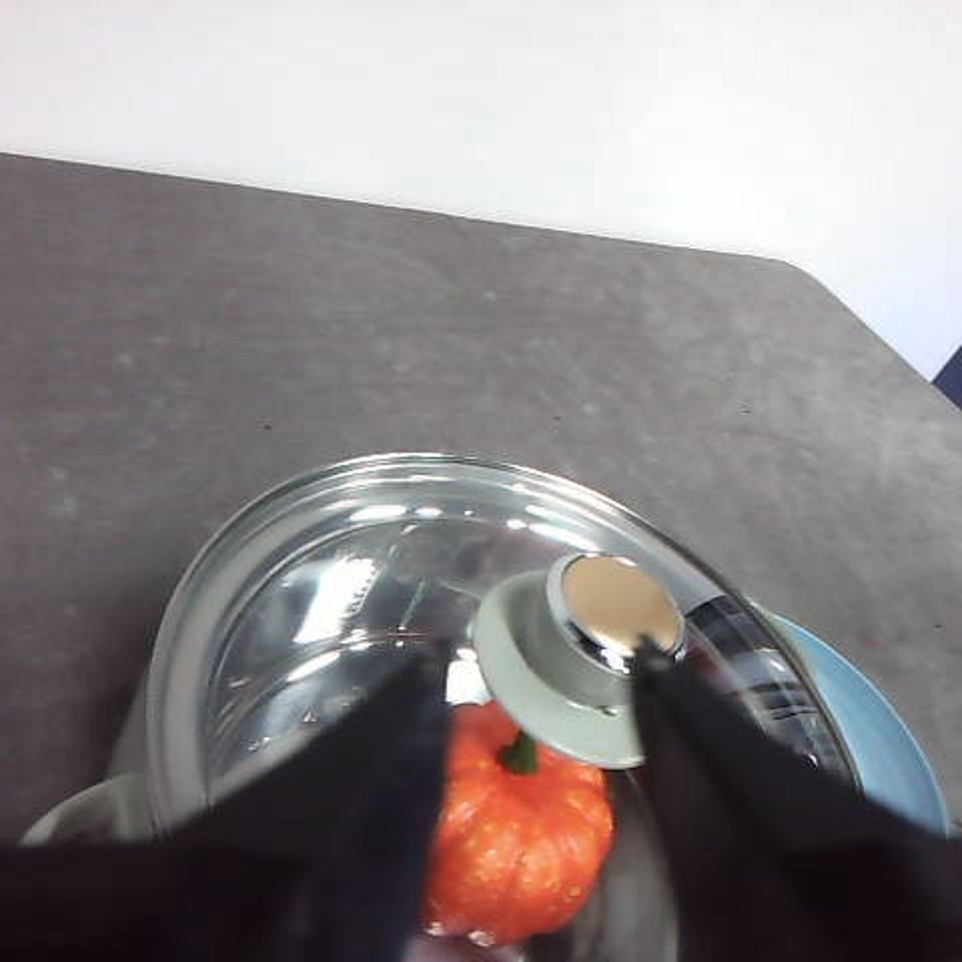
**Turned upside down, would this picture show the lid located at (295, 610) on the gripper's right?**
yes

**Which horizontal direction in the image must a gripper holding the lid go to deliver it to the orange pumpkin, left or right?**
right

